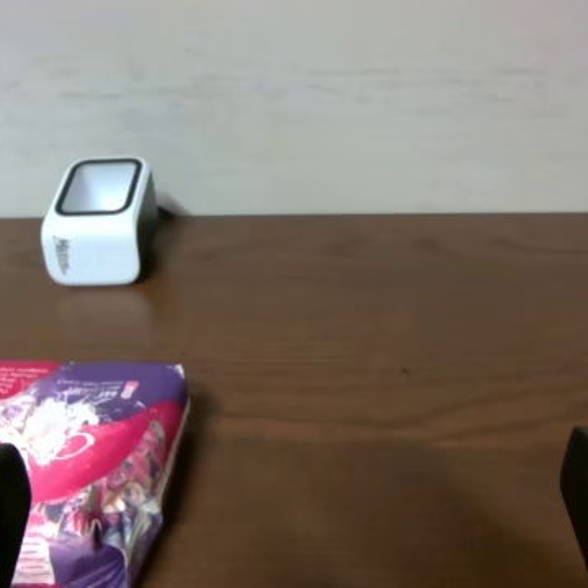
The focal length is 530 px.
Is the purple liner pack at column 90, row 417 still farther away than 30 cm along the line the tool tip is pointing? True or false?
false
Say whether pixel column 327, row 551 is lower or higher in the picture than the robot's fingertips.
Pixel column 327, row 551 is lower in the picture.
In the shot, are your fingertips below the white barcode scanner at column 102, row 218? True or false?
True.
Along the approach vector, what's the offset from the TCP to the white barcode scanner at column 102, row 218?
38.2 cm ahead.
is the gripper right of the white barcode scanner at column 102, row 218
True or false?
true
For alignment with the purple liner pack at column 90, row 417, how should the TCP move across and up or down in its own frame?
Go 9.5 cm left and 9.2 cm down.
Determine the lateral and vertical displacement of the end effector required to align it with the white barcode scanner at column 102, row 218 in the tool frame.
Move 16.5 cm left and 6.4 cm down.
